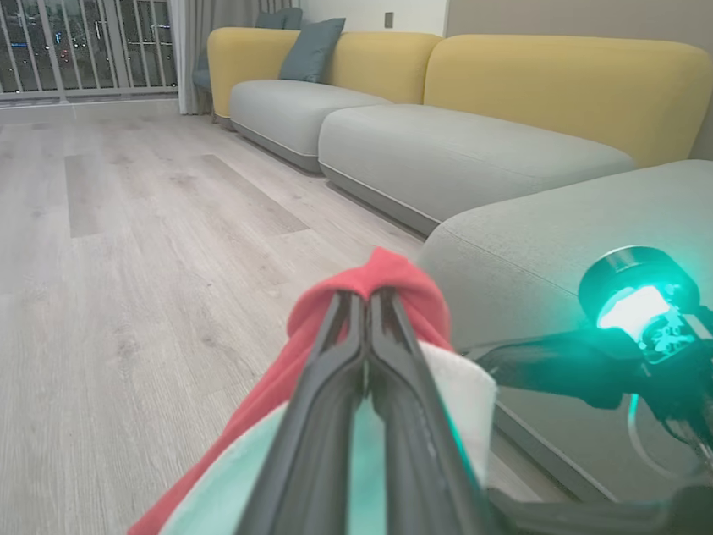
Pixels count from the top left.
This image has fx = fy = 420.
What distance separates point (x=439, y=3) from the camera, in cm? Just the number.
232
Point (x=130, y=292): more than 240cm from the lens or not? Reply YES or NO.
NO
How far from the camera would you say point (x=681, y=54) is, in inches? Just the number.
48
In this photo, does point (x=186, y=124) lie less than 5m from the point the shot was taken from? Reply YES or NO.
YES
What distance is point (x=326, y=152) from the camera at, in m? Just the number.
1.86
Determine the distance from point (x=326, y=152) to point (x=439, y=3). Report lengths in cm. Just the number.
130
